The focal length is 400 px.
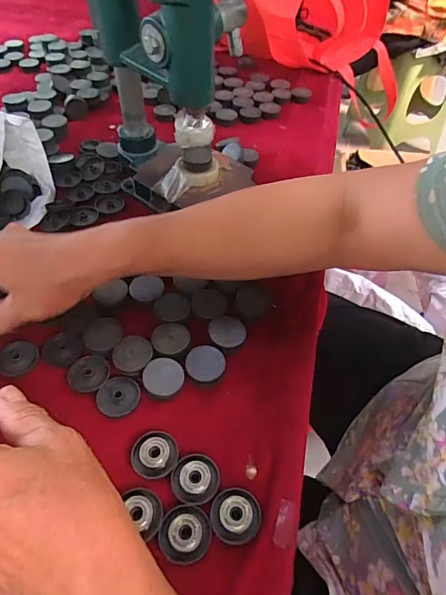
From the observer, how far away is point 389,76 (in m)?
0.815

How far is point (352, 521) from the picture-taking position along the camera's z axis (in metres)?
0.367

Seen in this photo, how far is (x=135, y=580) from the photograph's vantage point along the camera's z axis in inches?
7.23

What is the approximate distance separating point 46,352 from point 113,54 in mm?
321

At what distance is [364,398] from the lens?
2.672 ft

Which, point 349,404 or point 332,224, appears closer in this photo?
point 332,224

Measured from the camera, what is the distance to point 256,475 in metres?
0.297

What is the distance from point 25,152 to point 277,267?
1.117 feet

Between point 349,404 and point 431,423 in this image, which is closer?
point 431,423

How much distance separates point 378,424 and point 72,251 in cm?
33.3

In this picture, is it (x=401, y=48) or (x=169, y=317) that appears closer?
(x=169, y=317)

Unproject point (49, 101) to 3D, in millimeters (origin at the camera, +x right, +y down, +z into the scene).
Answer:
(-252, -286, 589)

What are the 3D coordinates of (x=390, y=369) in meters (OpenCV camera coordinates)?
(0.345, 0.149, 0.829)

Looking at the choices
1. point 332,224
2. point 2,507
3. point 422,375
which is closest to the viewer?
point 2,507

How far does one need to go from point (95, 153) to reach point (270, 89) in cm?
31.8

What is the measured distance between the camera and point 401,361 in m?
0.829

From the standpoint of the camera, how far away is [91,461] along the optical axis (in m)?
0.211

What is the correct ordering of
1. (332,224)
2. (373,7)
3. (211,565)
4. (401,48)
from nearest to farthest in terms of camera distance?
(211,565), (332,224), (373,7), (401,48)

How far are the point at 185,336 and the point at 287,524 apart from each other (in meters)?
0.163

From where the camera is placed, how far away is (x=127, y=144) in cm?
50.2

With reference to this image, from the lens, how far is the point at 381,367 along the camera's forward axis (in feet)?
2.733

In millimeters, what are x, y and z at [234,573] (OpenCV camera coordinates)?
(7, 174, 256)

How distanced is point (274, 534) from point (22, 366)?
0.782 ft
